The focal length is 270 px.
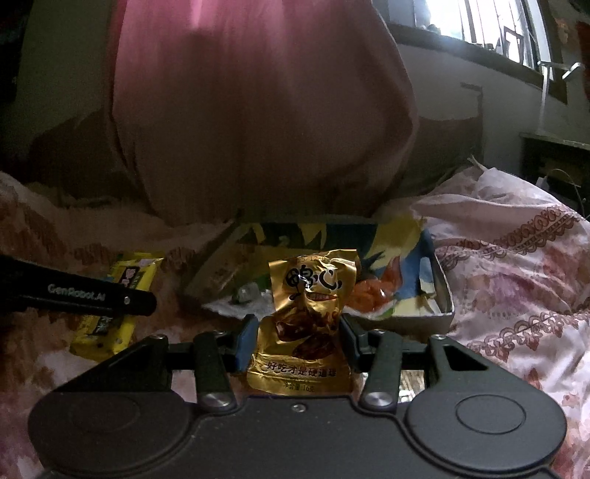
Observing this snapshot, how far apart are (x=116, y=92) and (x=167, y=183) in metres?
0.313

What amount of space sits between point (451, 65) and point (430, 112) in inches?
8.20

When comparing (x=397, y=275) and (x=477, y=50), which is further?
(x=477, y=50)

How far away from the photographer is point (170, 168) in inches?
25.42

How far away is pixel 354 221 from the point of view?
51.6 cm

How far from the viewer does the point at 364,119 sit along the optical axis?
58.8cm

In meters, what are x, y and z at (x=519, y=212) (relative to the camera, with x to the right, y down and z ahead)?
(0.393, -0.074, 0.369)

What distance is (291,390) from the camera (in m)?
0.114

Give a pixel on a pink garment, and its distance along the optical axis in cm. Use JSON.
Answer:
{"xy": [258, 111], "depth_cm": 61.4}

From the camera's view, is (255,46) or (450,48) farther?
(450,48)

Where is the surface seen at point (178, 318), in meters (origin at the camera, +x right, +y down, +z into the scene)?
(-0.160, 0.086, 0.336)

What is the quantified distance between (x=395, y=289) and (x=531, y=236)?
0.299m

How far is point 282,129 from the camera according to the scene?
0.628m

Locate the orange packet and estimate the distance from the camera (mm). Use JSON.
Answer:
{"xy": [376, 295], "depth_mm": 292}

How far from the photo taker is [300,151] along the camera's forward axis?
0.652 meters

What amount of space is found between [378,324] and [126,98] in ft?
2.575

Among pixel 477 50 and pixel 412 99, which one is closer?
pixel 412 99

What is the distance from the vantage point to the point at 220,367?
0.237 ft

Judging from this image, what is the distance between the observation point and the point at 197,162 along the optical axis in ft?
2.182

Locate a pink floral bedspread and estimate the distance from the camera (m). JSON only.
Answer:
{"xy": [516, 280], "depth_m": 0.297}

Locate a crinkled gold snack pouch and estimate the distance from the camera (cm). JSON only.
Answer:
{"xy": [308, 317], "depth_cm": 14.3}

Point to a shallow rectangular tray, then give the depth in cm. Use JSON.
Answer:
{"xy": [441, 291], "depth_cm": 32.5}
